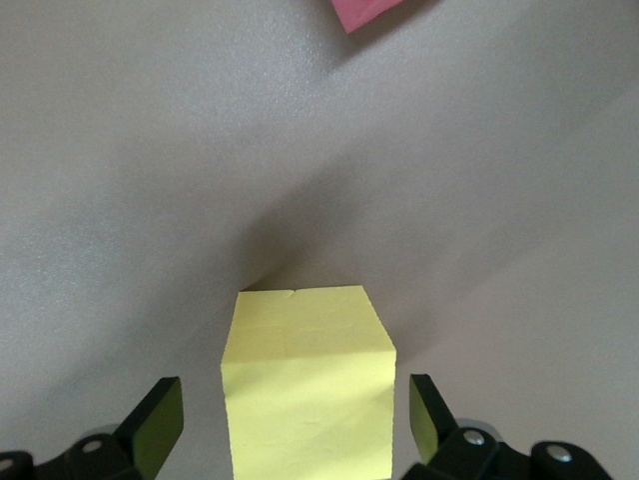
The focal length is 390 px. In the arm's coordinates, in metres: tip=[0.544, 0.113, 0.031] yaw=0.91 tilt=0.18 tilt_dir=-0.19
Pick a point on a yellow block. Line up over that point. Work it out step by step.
Yellow block: pixel (310, 359)
Where the gripper would land: (296, 382)
Gap right in the image ≈ 0.005 m
Gap up in the image ≈ 0.023 m
Image right, in the arm's axes = (cos(yaw), sin(yaw)) = (cos(0.91), sin(0.91)) = (0.614, 0.790)
Image up, in the arm's axes = (-sin(yaw), cos(yaw)) = (-0.790, 0.614)
Move = gap right × image right + gap up × image up = 0.005 × (0.614, 0.790) + 0.023 × (-0.790, 0.614) = (-0.015, 0.018) m
New position = tip + move = (0.544, 0.113) + (-0.015, 0.018) = (0.529, 0.131) m
Distance to move = √((-0.015)² + 0.018²) = 0.023 m
Already lined up (within 0.02 m)? 0.023 ≥ 0.02, so no
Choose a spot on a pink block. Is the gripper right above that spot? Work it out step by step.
Pink block: pixel (362, 15)
Where the gripper would land: (296, 382)
Gap right in the image ≈ 0.029 m
Gap up in the image ≈ 0.144 m
Image right, in the arm's axes = (cos(yaw), sin(yaw)) = (cos(0.91), sin(0.91)) = (0.614, 0.790)
Image up, in the arm's axes = (-sin(yaw), cos(yaw)) = (-0.790, 0.614)
Move = gap right × image right + gap up × image up = 0.029 × (0.614, 0.790) + 0.144 × (-0.790, 0.614) = (-0.096, 0.111) m
New position = tip + move = (0.544, 0.113) + (-0.096, 0.111) = (0.448, 0.224) m
Distance to move = √((-0.096)² + 0.111²) = 0.147 m
Lined up (within 0.02 m)? 0.147 ≥ 0.02, so no
